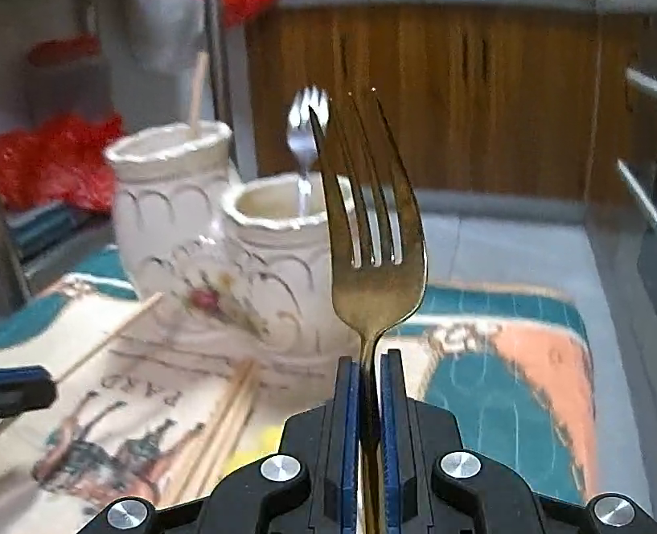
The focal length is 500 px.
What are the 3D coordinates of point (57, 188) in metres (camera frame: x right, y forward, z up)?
(-0.377, 0.608, 0.104)

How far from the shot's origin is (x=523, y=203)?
1591 millimetres

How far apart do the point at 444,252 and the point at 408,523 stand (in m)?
1.47

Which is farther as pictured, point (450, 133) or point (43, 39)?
point (450, 133)

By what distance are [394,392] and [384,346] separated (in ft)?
0.70

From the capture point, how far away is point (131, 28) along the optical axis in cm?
98.9

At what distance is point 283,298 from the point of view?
26.8 centimetres

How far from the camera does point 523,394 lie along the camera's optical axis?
25.9 cm

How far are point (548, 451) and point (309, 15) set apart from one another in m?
1.60

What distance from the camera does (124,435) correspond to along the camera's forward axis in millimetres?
254

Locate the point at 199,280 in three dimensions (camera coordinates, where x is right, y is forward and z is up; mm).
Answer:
(-78, 292, -8)

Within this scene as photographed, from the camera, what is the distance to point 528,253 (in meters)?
1.44

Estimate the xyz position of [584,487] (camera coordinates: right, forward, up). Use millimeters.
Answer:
(121, 200, -109)

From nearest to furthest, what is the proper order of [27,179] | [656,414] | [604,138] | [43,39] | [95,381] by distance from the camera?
[95,381]
[27,179]
[656,414]
[43,39]
[604,138]

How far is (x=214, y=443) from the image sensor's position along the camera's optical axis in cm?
24.9

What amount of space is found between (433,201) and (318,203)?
144.9 cm

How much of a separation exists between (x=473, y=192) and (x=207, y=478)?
155.8 centimetres

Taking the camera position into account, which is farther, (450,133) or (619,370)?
(450,133)

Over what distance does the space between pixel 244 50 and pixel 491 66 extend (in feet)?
2.83

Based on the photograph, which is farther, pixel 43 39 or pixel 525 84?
pixel 525 84

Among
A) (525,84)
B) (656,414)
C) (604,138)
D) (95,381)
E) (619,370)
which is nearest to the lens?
(95,381)

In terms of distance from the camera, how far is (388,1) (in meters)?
1.41

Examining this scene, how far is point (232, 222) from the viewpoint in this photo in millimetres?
271
